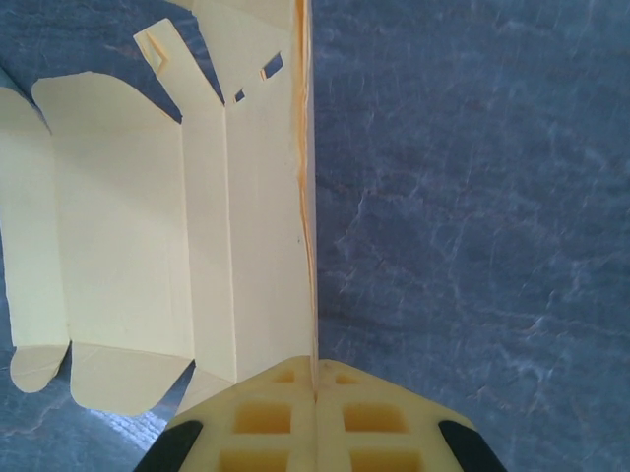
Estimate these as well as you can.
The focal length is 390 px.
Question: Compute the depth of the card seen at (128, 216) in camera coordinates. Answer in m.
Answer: Looks like 0.233 m.

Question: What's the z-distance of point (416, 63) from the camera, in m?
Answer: Maybe 0.286 m.

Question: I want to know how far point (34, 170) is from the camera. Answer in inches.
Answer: Roughly 9.5 in.

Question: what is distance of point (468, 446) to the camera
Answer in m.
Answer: Looks like 0.057 m.

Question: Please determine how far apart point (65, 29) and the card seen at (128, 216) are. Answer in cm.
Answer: Looks like 20.2 cm.

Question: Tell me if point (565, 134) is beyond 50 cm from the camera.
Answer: nope

